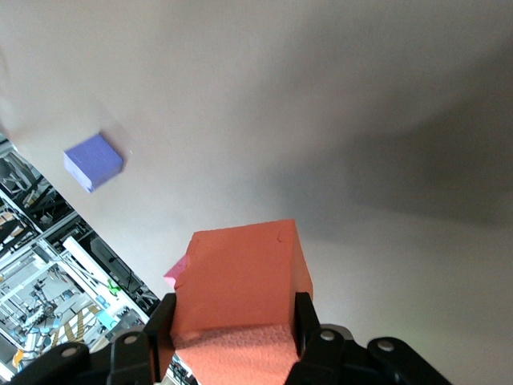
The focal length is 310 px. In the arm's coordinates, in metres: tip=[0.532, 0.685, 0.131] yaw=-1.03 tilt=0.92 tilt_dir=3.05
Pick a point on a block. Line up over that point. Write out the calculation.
Block: at (240, 281)
Where the gripper would land: (238, 306)
Gap right in the image ≈ 0.001 m
Gap up in the image ≈ 0.027 m
Image right, in the arm's axes = (cos(yaw), sin(yaw)) = (cos(-1.03), sin(-1.03)) = (0.515, -0.857)
Image up, in the arm's axes = (-sin(yaw), cos(yaw)) = (0.857, 0.515)
Move = gap right × image right + gap up × image up = 0.001 × (0.515, -0.857) + 0.027 × (0.857, 0.515) = (0.024, 0.013) m
Target = tip + move = (0.532, 0.685) + (0.024, 0.013) = (0.556, 0.698) m
Distance to move = √(0.024² + 0.013²) = 0.027 m
Already lined up (within 0.02 m)? 0.027 ≥ 0.02, so no
